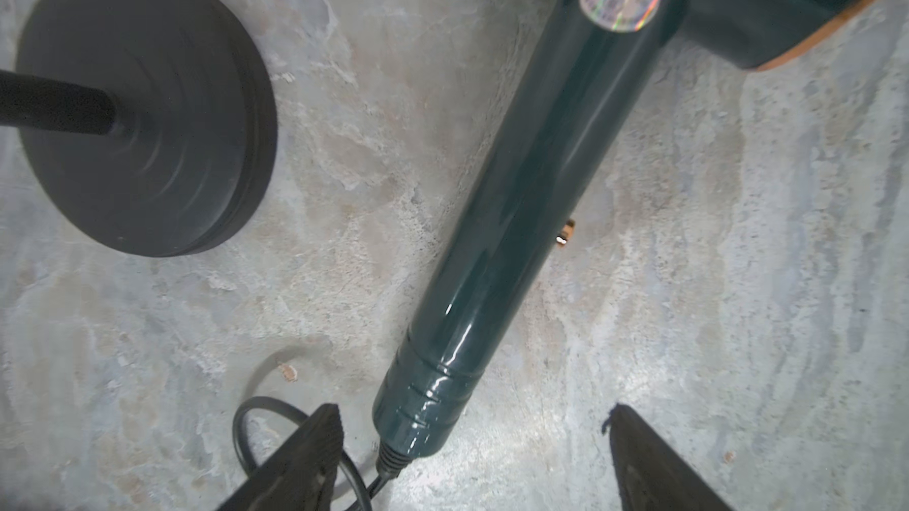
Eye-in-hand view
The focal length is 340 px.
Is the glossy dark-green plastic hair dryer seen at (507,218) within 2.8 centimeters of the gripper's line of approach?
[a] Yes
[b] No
b
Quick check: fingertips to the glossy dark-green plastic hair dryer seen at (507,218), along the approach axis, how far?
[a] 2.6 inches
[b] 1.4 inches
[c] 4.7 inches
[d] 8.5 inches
b
